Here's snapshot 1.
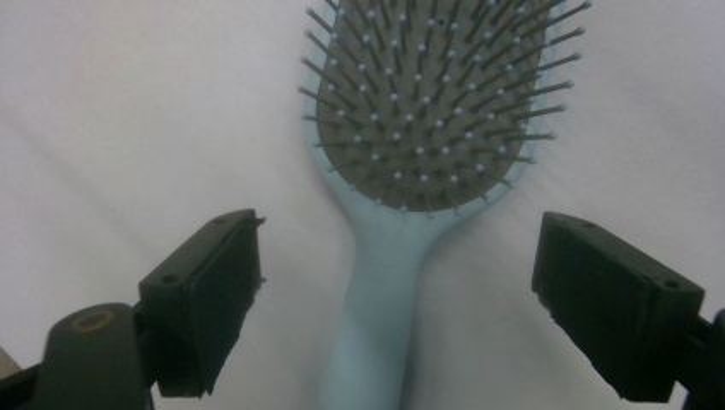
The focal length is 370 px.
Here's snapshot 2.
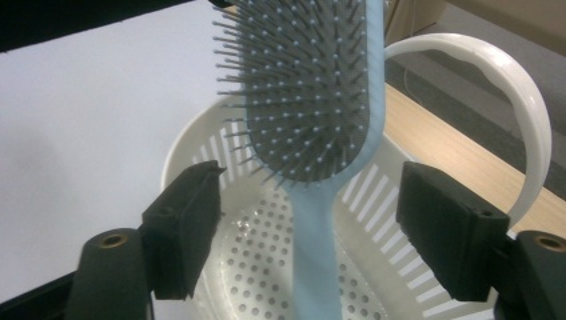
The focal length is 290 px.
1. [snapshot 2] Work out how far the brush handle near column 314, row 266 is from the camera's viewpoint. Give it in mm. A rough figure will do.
96 mm
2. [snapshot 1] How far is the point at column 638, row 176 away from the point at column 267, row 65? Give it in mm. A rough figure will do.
136 mm
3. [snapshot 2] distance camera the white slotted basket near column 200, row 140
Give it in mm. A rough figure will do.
152 mm
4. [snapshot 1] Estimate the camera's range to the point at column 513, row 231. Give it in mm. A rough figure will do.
128 mm
